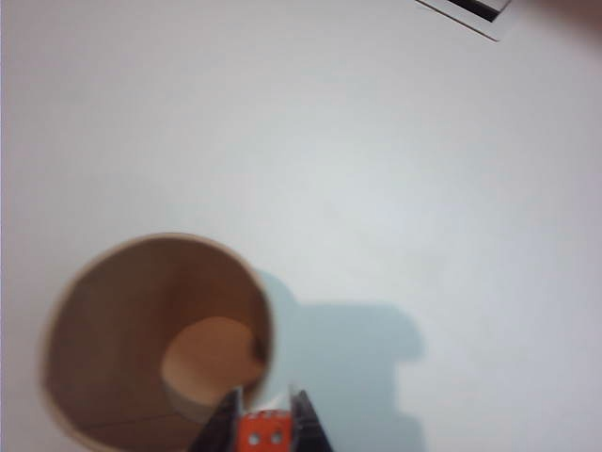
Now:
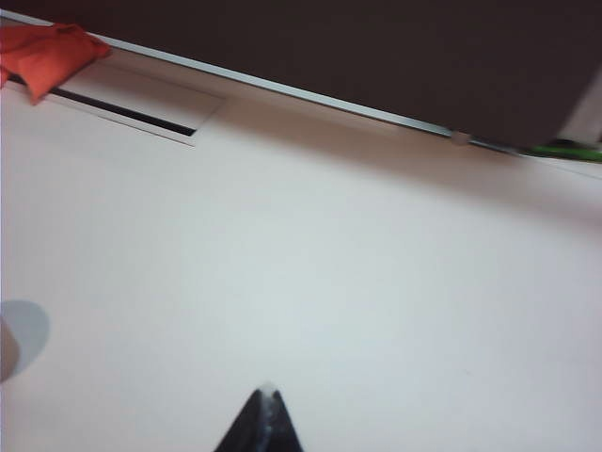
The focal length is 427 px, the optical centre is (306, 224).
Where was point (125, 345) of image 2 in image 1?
[413, 383]
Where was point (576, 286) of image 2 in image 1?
out of view
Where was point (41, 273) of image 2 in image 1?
[284, 220]
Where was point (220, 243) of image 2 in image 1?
[555, 229]
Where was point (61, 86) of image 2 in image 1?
out of view
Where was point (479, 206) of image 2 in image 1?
out of view
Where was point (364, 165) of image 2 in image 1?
out of view
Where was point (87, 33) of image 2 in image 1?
out of view
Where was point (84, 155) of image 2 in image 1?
[332, 24]
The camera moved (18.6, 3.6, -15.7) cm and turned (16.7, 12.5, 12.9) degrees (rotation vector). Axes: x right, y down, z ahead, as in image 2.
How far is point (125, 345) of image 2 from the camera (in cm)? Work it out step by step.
Match in image 1: (413, 383)
Lens distortion: small
Without the rotation = (413, 383) rotated by (-16.7, -12.5, -12.9) degrees = (378, 512)
Shift in x = 378 - 125 = 253 px
Pixels from centre = 378 - 306 = 72 px
Depth = (focal length * move right - pixels from centre * move ahead) / shift = (427 * 18.6 - 72 * (-15.7)) / 253 = (7942.2 - (-1130.4)) / 253 = 9072.6 / 253 = 35.9 cm
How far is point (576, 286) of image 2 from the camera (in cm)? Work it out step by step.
Match in image 1: out of view, so can't triangulate
Depth by eye: about 43.0 cm
